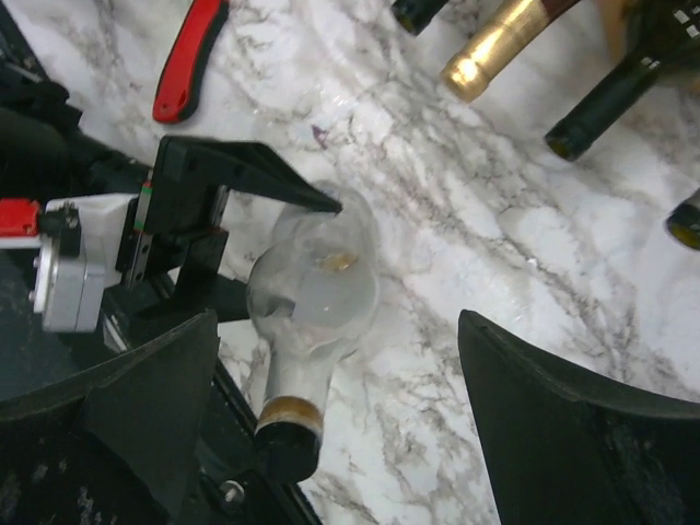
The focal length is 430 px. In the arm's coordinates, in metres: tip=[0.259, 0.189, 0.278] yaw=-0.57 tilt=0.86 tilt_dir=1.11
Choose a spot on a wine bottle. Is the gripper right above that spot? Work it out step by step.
Wine bottle: pixel (662, 26)
Going straight down, the gripper lands at: (370, 293)
Offset right in the picture ≈ 0.190 m
Offset up in the picture ≈ 0.171 m
Picture right, in the arm's axes = (cos(yaw), sin(yaw)) = (cos(-0.57), sin(-0.57)) = (0.842, -0.540)
Picture up, in the arm's axes = (-sin(yaw), cos(yaw)) = (0.540, 0.842)
Move = offset right × picture right + offset up × picture up = 0.190 × (0.842, -0.540) + 0.171 × (0.540, 0.842) = (0.252, 0.041) m
New position = tip + move = (0.259, 0.189) + (0.252, 0.041) = (0.511, 0.230) m
Length of the move = √(0.252² + 0.041²) = 0.255 m
Lined up (within 0.02 m)? 0.255 ≥ 0.02, so no
